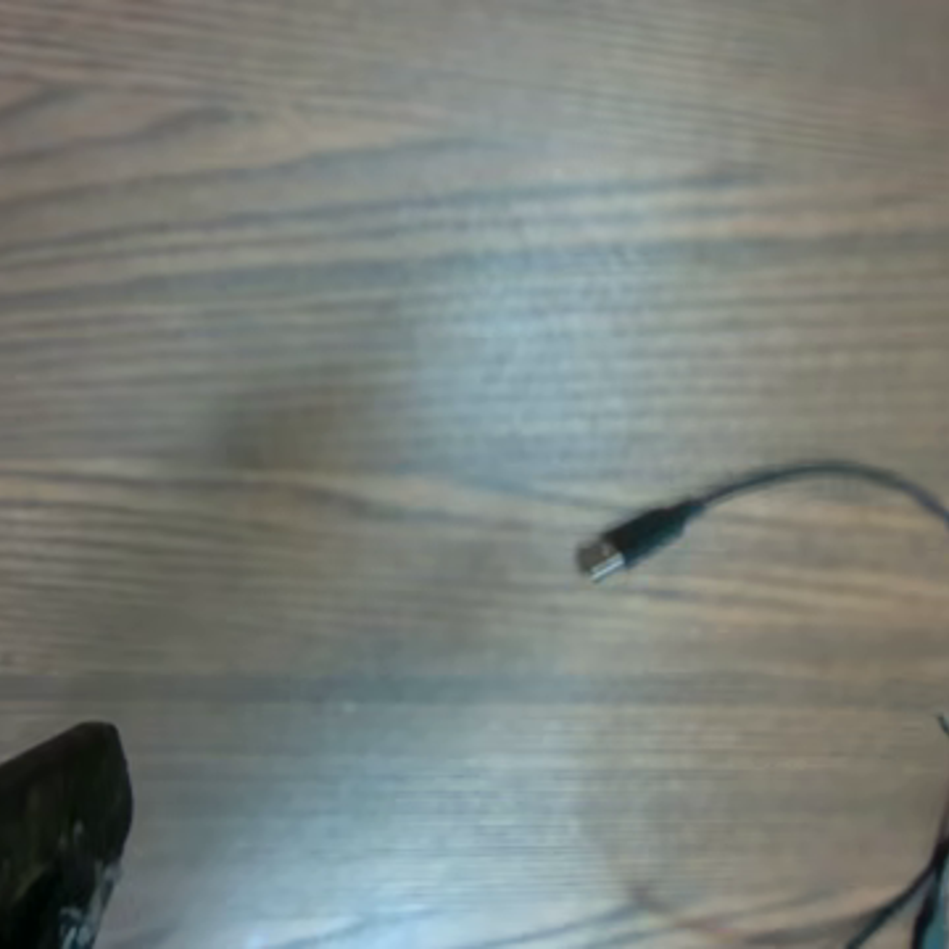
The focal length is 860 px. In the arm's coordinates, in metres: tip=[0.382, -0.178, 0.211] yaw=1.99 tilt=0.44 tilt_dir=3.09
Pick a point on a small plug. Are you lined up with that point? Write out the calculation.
Small plug: pixel (649, 531)
Where the gripper would land: (437, 531)
Offset right in the image ≈ 0.077 m
Offset up in the image ≈ -0.001 m
Image right, in the arm's axes = (cos(yaw), sin(yaw)) = (cos(1.99), sin(1.99)) = (-0.407, 0.913)
Image up, in the arm's axes = (-sin(yaw), cos(yaw)) = (-0.913, -0.407)
Move = offset right × image right + offset up × image up = 0.077 × (-0.407, 0.913) + (-0.001) × (-0.913, -0.407) = (-0.030, 0.071) m
Target = tip + move = (0.382, -0.178) + (-0.030, 0.071) = (0.352, -0.107) m
Length of the move = √((-0.030)² + 0.071²) = 0.077 m
Lined up (within 0.02 m)? 0.077 ≥ 0.02, so no
